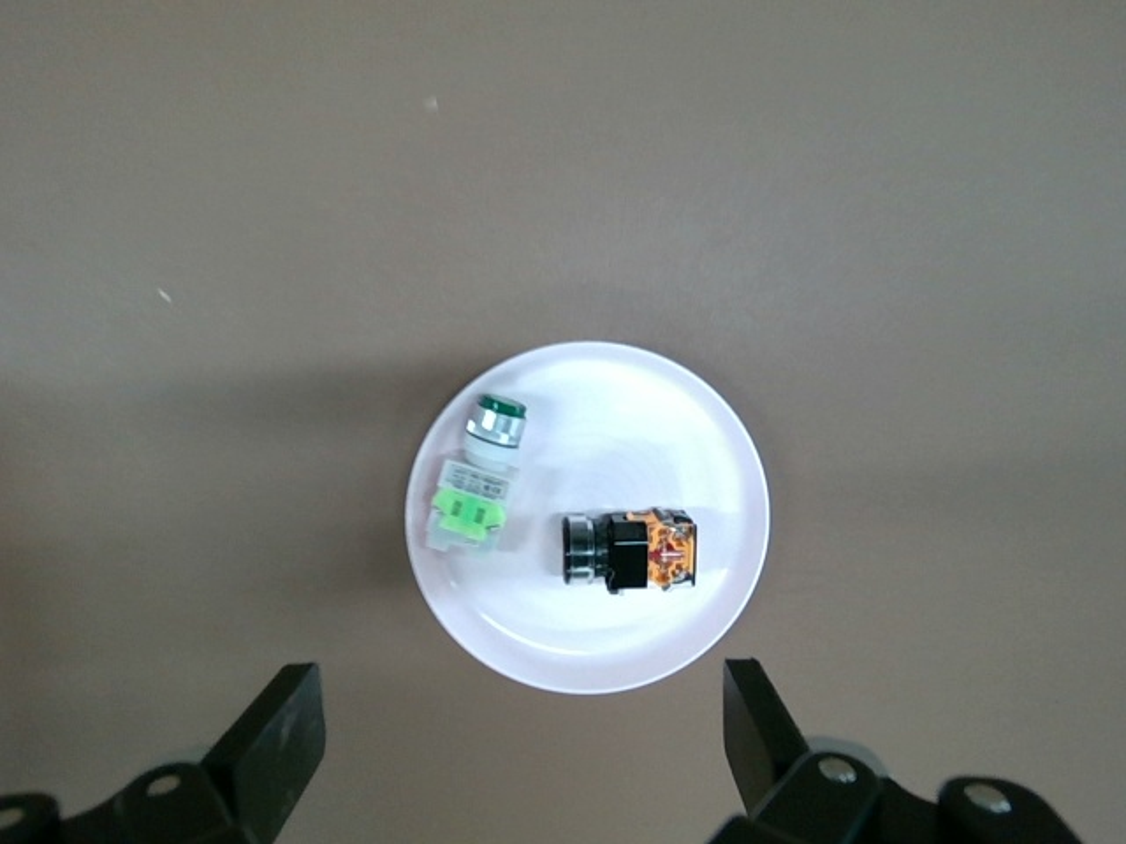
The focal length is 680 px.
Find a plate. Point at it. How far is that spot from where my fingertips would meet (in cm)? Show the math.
Where the fingertips would meet: at (522, 672), depth ≈ 16.4 cm
Plate: at (627, 431), depth ≈ 35.6 cm
Ahead = object depth - fingertip depth = 35.6 - 16.4 = 19.2 cm
Right of the fingertips ≈ 4.2 cm
Down from the fingertips ≈ -5.6 cm
Total distance = √(ahead² + right² + down²) = √(19.2² + 4.2² + (-5.6)²) = 20.4 cm
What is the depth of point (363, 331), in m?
0.351
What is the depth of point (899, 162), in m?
0.342
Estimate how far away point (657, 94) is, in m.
0.336
